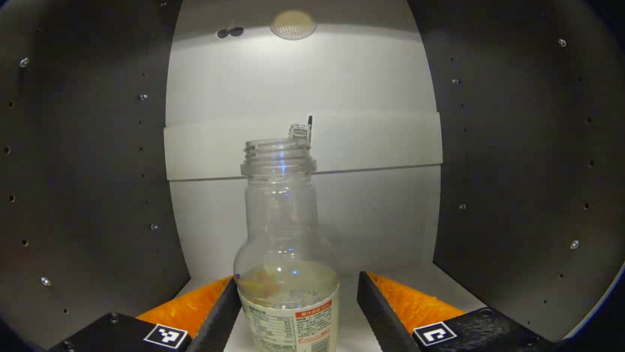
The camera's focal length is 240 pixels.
Question: distance camera the spot at x=478, y=174
No need to be exact.
Answer: 209 mm

Question: Checking: how far is the bottle @ x=286, y=260 from my camera right now? No need to be exact.
Answer: 110 mm

Question: Which one's further back, the spot at x=494, y=227 or the spot at x=332, y=52?
Answer: the spot at x=332, y=52

Question: is the camera less than 210 mm away from the spot at x=329, y=191
Answer: no

Question: Tell me how far into the scene the spot at x=326, y=4 sits, measured from the camera. No need to be exact.
Answer: 244 mm

Question: Tell me the distance from the viewpoint to the spot at x=241, y=39. No need to be exact.
Answer: 244 mm

